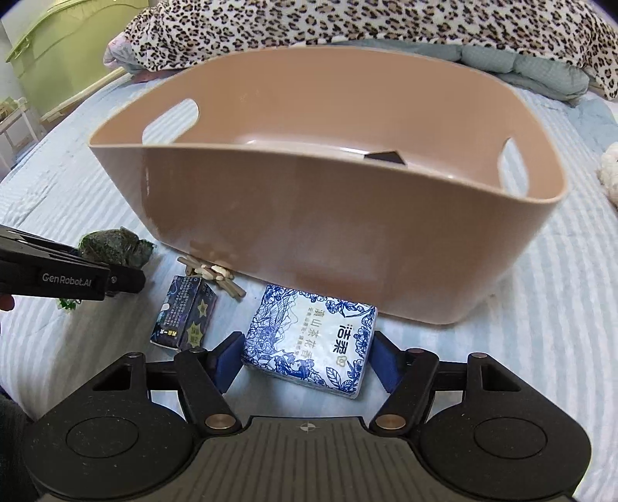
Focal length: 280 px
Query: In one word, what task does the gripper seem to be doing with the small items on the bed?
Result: Tidying
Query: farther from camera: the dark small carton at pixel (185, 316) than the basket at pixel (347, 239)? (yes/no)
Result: Yes.
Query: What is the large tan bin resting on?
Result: A pale striped bed cover
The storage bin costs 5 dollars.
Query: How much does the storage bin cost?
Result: 5 dollars
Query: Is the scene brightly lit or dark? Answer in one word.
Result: Bright
